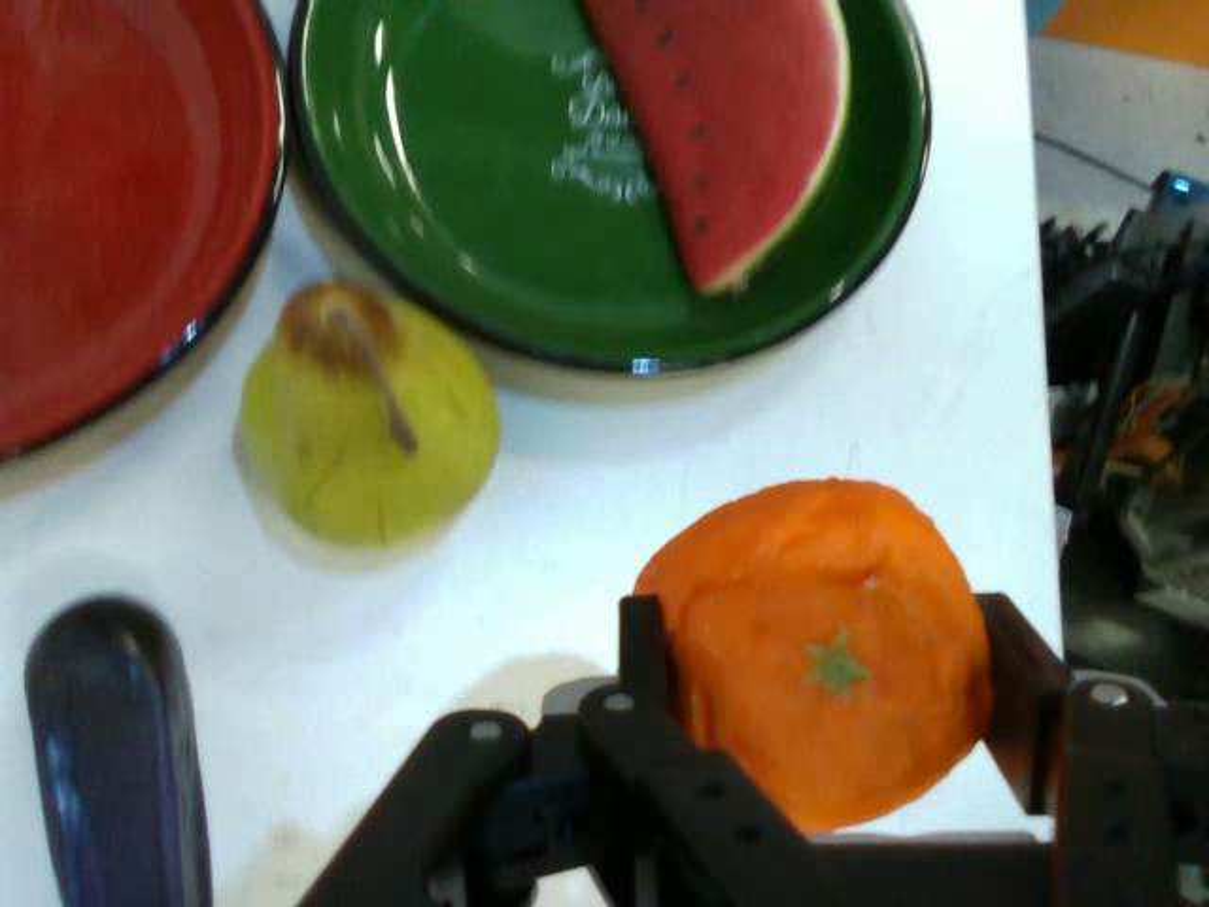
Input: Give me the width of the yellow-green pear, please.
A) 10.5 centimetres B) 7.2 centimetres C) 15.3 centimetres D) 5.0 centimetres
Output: B
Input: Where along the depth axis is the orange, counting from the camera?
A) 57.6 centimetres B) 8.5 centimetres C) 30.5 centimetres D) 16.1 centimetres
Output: D
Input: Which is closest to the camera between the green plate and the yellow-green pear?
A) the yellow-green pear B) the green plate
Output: A
